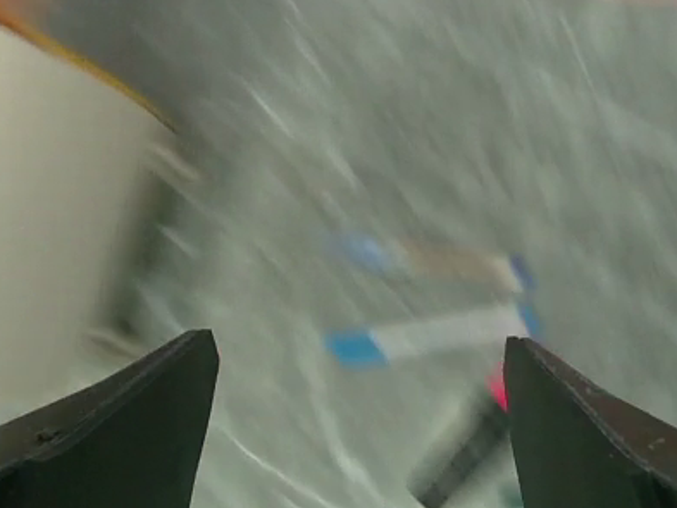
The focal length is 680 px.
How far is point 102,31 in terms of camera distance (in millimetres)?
569

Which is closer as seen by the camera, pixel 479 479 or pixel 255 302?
pixel 479 479

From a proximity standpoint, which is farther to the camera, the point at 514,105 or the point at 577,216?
the point at 514,105

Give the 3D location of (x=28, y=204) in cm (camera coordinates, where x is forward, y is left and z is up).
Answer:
(31.5, 14.0, 2.3)

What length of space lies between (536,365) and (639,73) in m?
0.344

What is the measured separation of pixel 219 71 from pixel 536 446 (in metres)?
0.452

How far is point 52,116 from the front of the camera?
1.032 feet

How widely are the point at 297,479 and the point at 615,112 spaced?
0.992 ft

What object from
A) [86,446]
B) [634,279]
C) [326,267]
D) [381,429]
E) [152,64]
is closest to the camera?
[86,446]

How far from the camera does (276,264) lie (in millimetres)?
464

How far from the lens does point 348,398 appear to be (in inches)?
16.70

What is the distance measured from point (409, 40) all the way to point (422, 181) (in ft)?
0.342

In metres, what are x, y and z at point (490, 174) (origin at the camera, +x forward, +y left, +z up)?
(0.424, -0.096, 0.050)

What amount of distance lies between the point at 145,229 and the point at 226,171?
76mm

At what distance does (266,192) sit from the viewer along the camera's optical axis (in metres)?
0.479

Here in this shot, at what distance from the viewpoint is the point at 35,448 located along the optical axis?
0.084 meters

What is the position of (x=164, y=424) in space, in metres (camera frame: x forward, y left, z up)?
(0.118, 0.030, -0.030)

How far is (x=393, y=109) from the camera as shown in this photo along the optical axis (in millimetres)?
459

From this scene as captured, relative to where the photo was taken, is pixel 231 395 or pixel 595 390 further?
pixel 231 395

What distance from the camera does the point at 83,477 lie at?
8.7 cm

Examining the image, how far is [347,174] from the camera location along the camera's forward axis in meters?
0.460

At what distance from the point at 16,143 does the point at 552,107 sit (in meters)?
0.302

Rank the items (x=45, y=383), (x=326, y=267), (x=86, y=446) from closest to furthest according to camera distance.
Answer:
1. (x=86, y=446)
2. (x=45, y=383)
3. (x=326, y=267)
